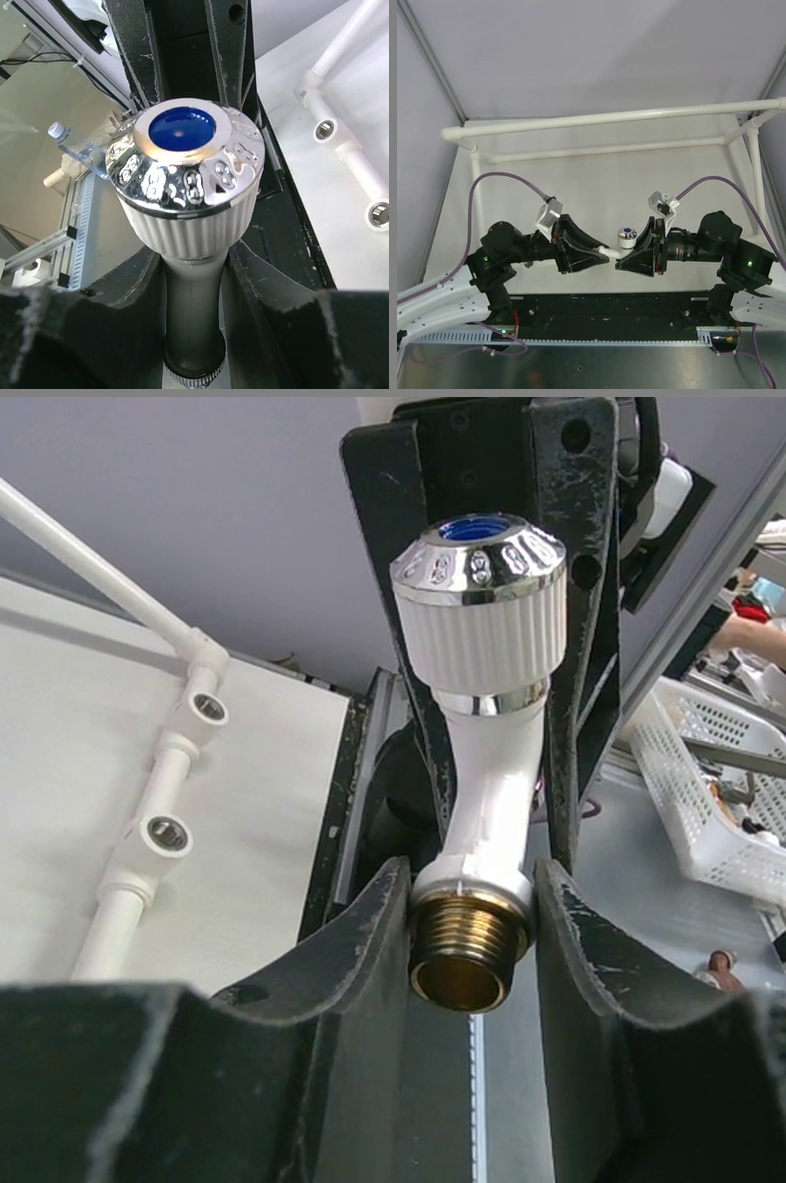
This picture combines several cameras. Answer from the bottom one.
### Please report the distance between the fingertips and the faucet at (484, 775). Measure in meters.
Roughly 0.025 m.

